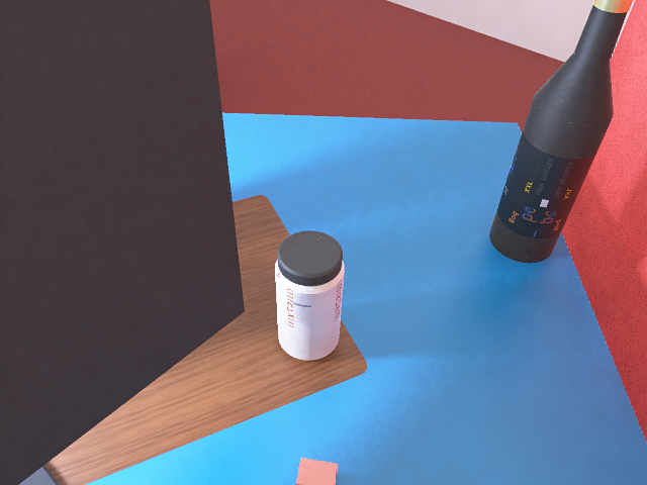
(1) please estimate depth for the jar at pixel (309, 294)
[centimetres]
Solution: 48.1cm
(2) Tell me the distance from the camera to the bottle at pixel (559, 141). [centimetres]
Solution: 54.7cm
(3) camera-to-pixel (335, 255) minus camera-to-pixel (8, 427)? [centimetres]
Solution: 14.5cm
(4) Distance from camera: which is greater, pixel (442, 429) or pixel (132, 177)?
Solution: Pixel (442, 429)
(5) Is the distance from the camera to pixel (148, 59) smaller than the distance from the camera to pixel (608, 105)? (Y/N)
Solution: Y
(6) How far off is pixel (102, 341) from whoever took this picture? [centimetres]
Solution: 36.6cm
